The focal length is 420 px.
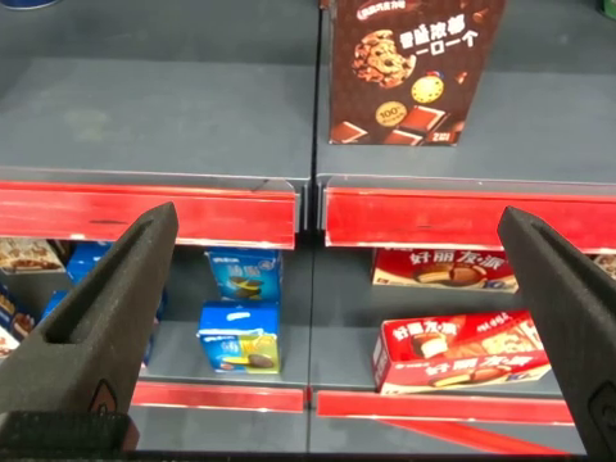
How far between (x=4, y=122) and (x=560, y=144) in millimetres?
415

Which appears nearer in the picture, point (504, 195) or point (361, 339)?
point (504, 195)

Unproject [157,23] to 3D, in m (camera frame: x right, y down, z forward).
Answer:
(-0.148, -0.204, 0.412)

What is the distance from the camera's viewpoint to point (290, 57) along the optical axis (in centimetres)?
38.1

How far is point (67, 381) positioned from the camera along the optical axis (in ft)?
0.226

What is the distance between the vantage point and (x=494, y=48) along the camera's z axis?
392 mm

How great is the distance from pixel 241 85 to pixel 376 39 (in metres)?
0.142

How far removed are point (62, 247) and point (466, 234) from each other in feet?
1.909

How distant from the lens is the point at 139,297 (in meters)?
0.098

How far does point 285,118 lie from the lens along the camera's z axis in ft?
1.063

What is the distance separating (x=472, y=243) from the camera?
30.4cm

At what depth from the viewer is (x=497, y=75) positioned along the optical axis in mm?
366

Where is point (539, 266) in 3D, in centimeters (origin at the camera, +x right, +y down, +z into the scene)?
(5.7, 0.9, 10.3)

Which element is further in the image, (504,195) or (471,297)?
(471,297)

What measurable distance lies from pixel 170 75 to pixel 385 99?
7.55 inches

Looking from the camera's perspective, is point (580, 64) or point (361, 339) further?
point (361, 339)

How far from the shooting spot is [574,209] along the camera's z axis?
0.286m

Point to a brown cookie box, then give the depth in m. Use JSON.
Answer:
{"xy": [417, 64], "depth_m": 0.260}
